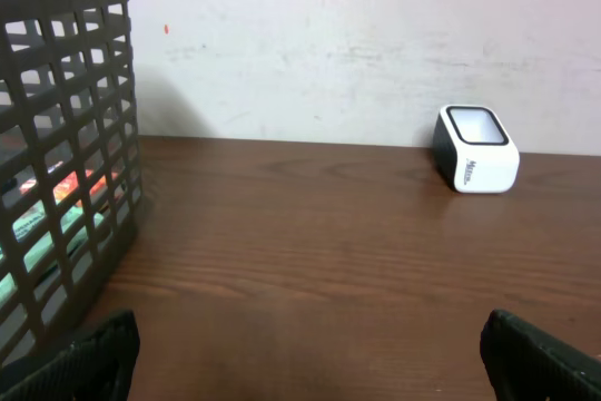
Prompt: What lateral correction lines the TCP up with the basket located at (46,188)?
Response: From here, 0.148 m to the left.

Prompt: Forward distance along the gripper's axis, fingertips to the basket?
Response: About 0.115 m along the axis.

